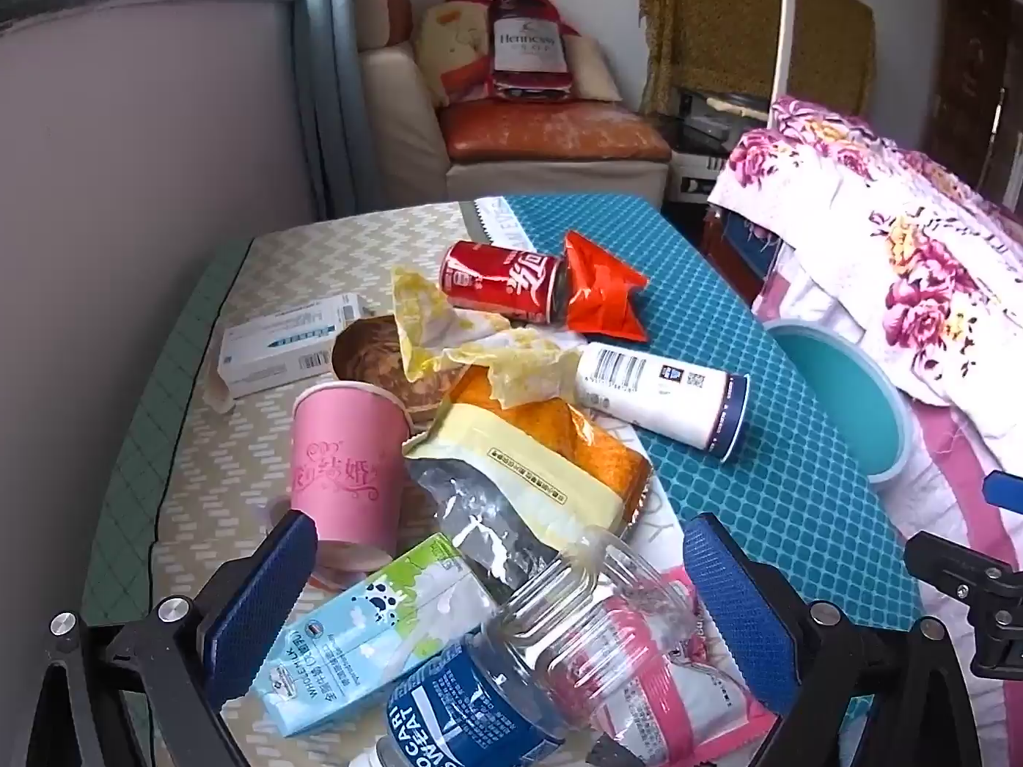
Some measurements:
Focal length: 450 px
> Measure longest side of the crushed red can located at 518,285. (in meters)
Roughly 0.100 m.
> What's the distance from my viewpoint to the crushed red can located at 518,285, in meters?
Roughly 0.339 m.
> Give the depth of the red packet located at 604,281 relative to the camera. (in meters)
Roughly 0.346 m.
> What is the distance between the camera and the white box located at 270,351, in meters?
Roughly 0.330 m.
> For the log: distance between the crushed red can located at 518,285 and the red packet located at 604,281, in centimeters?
Roughly 7.0 cm.
